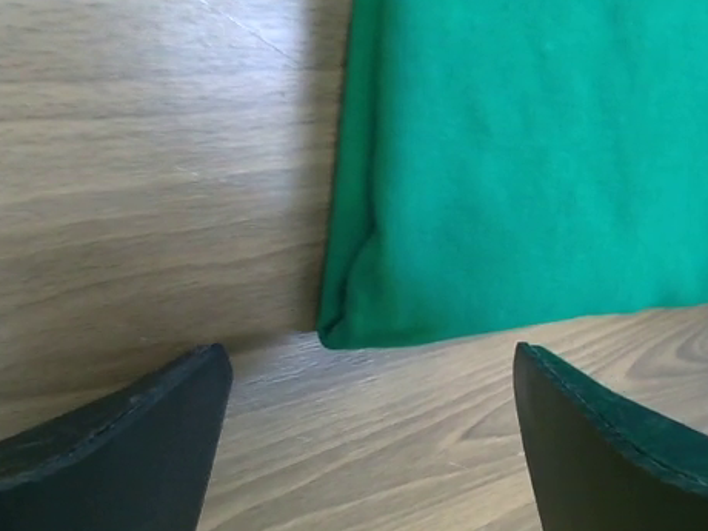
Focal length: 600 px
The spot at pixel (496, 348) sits 206 mm from the camera.
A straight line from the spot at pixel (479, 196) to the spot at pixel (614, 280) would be 67 mm long.
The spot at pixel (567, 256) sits 180 mm from the camera.
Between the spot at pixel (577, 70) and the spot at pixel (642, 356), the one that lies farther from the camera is the spot at pixel (642, 356).
